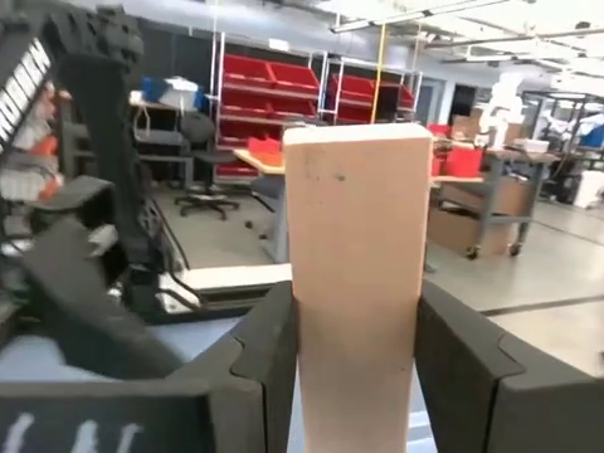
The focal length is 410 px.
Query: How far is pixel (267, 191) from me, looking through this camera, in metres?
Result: Close to 2.96 m.
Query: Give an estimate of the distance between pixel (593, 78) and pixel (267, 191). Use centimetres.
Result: Roughly 429 cm.
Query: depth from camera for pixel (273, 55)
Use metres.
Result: Maybe 3.91 m.
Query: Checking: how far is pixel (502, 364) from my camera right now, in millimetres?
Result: 62 mm from the camera.
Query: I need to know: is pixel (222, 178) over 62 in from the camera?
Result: Yes.
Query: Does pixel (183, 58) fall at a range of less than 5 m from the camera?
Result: Yes.
